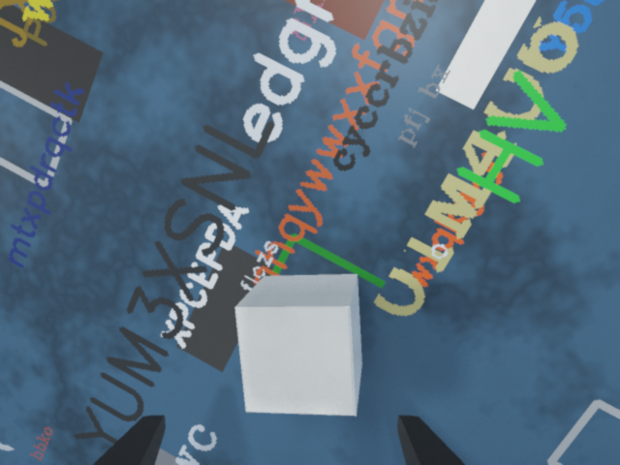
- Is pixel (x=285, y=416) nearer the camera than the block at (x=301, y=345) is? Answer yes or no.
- No
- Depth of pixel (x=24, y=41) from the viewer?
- 18.2 cm
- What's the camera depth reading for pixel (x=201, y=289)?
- 19.0 cm
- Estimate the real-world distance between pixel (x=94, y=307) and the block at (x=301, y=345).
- 10.8 cm
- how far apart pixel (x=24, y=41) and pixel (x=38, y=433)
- 18.1 cm
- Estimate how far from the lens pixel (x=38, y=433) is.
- 21.9 cm
